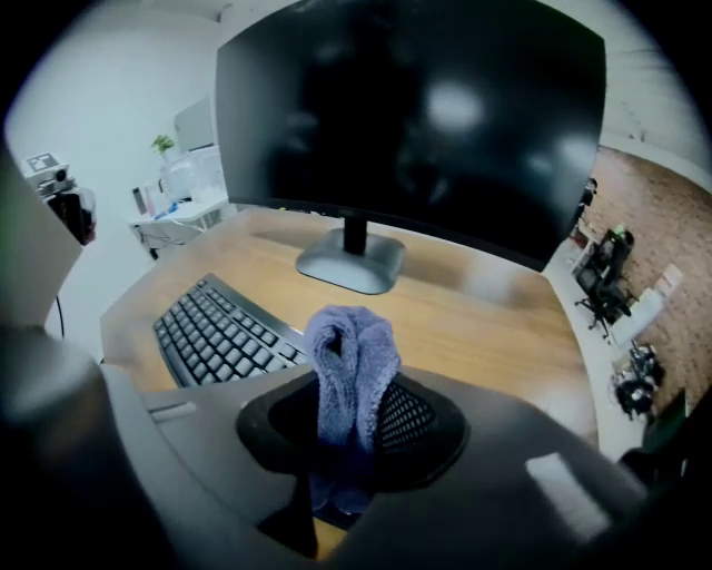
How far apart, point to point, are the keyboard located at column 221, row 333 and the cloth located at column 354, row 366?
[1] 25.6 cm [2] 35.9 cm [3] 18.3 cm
[3]
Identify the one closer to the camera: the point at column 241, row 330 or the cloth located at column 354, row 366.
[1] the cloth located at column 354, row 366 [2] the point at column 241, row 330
[1]
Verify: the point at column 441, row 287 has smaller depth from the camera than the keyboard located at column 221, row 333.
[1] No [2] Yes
[1]
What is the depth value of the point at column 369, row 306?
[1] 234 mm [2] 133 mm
[1]
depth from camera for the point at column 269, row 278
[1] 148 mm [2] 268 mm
[2]
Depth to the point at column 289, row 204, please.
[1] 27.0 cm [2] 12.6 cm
[1]
